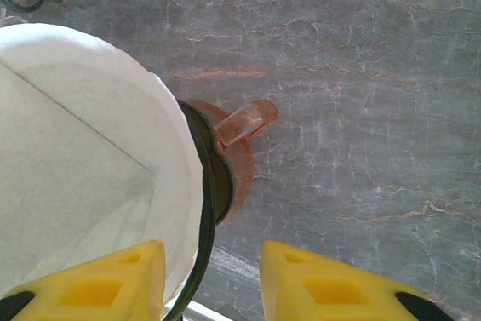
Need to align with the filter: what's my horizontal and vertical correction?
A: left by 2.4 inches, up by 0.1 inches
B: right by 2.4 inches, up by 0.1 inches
A
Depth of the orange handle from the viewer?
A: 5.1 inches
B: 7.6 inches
B
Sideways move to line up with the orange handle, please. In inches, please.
right by 0.7 inches
